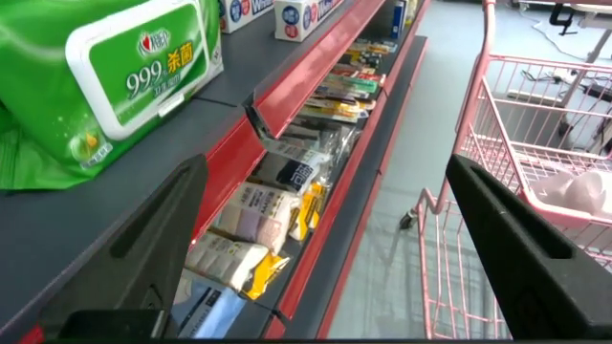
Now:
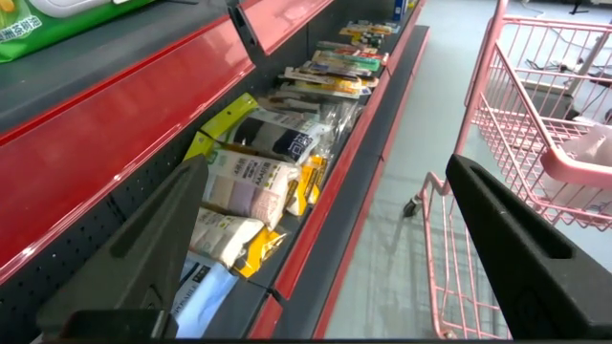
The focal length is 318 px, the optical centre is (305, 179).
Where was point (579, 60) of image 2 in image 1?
[573, 71]
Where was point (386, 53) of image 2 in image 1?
[383, 75]
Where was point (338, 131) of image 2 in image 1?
[337, 157]
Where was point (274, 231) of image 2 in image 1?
[278, 256]
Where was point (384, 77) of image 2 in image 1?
[381, 99]
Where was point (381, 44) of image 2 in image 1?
[378, 64]
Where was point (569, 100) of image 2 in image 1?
[561, 111]
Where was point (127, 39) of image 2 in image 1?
[174, 155]
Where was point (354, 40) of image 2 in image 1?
[353, 60]
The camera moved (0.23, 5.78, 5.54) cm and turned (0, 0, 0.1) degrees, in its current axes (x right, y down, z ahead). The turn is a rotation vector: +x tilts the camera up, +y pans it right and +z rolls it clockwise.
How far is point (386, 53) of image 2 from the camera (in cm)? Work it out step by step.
Same point in image 1: (383, 75)
Lens distortion: small
With the camera's turn undone = (383, 75) rotated by (0, 0, -0.1) degrees = (383, 75)
Shift in y = 75 - 53 = 22 px
Pixels from centre = 75 - 179 = -104 px
Depth = (focal length * move down - pixels from centre * move ahead) / shift = (318 * 5.78 - (-104) * 5.54) / 22 = (1838.04 - (-576.16)) / 22 = 2414.2 / 22 = 109.7 cm
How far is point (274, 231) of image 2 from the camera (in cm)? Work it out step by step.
Same point in image 1: (278, 256)
Lens distortion: small
With the camera's turn undone = (278, 256) rotated by (0, 0, -0.1) degrees = (278, 256)
Shift in y = 256 - 231 = 25 px
Pixels from centre = 256 - 179 = 77 px
Depth = (focal length * move down - pixels from centre * move ahead) / shift = (318 * 5.78 - 77 * 5.54) / 25 = (1838.04 - 426.58) / 25 = 1411.46 / 25 = 56.5 cm
